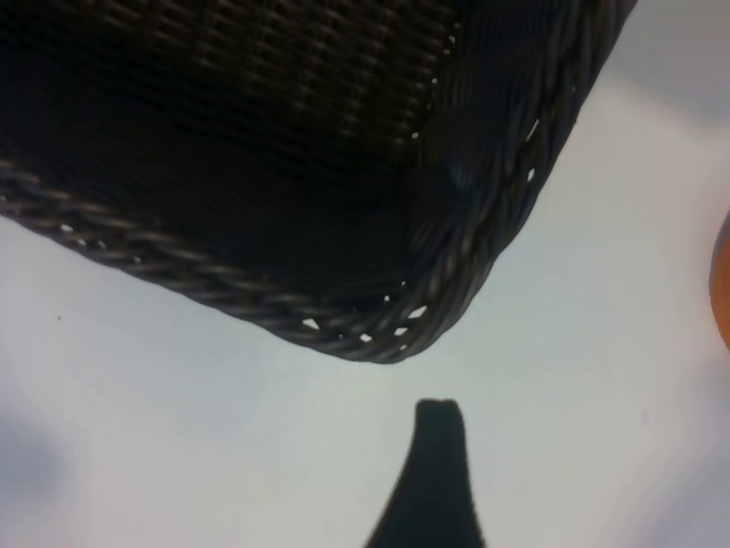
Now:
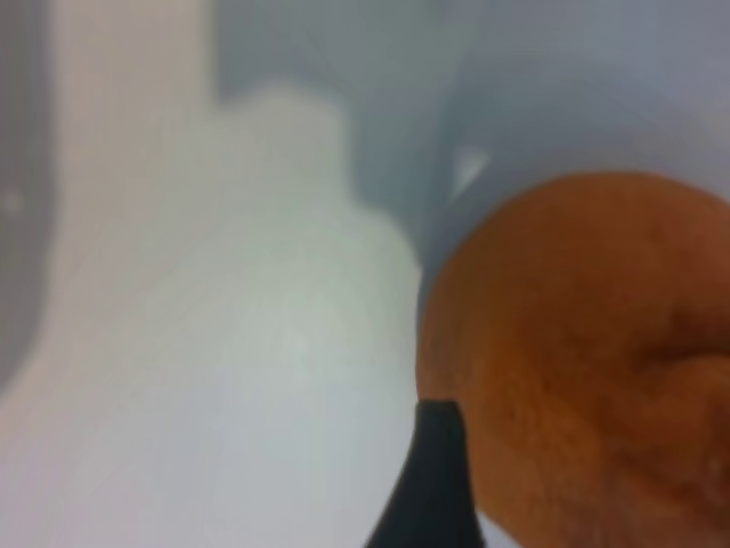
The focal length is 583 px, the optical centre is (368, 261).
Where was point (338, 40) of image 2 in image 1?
[669, 90]
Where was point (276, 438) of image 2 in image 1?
[531, 328]
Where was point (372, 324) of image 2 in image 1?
[626, 272]
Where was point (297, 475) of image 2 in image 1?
[534, 359]
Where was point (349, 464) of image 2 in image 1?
[573, 363]
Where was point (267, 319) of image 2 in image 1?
[557, 246]
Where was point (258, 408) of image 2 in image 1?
[527, 303]
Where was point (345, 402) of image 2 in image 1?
[587, 319]
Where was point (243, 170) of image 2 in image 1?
[580, 148]
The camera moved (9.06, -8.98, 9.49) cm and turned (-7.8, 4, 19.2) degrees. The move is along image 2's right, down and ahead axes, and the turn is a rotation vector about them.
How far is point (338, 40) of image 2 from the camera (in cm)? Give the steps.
Same point in image 1: (669, 90)
Lens distortion: small
Without the rotation = (669, 90) rotated by (7.8, -4, -19.2) degrees = (549, -80)
Shift in x = 549 - 338 = 211 px
Pixels from centre = 549 - 368 = 181 px
Depth = (focal length × move right - pixels from centre × move ahead) / shift = (583 × 9.06 - 181 × 9.49) / 211 = (5281.98 - 1717.69) / 211 = 3564.29 / 211 = 16.9 cm
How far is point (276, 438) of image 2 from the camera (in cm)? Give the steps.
Same point in image 1: (531, 328)
Lens distortion: small
Without the rotation = (531, 328) rotated by (7.8, -4, -19.2) degrees = (488, 200)
Shift in y = 200 - 438 = -238 px
Pixels from centre = 200 - 261 = -61 px
Depth = (focal length × move down - pixels from centre × move ahead) / shift = (583 × (-8.98) - (-61) × 9.49) / (-238) = (-5235.34 - (-578.89)) / (-238) = -4656.45 / (-238) = 19.6 cm
